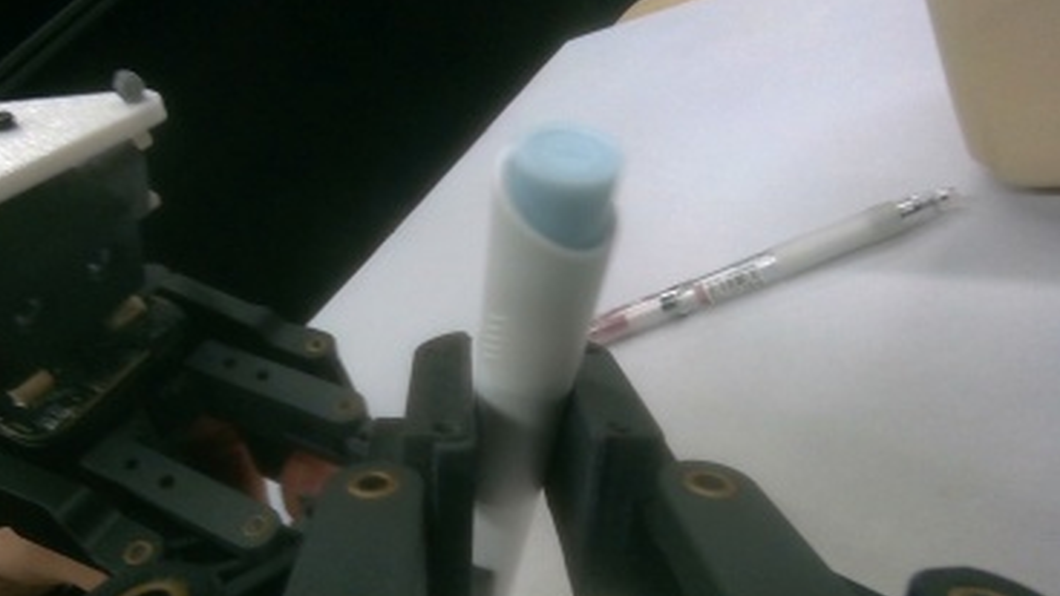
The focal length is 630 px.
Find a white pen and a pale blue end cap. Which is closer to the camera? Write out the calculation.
White pen: pixel (891, 217), depth ≈ 20.6 cm
Pale blue end cap: pixel (566, 162), depth ≈ 6.3 cm
Compare the depths: 6.3 < 20.6
Answer: pale blue end cap
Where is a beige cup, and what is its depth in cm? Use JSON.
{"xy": [998, 30], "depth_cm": 15.4}
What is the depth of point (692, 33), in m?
0.420
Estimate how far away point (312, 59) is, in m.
1.158
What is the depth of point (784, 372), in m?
0.200
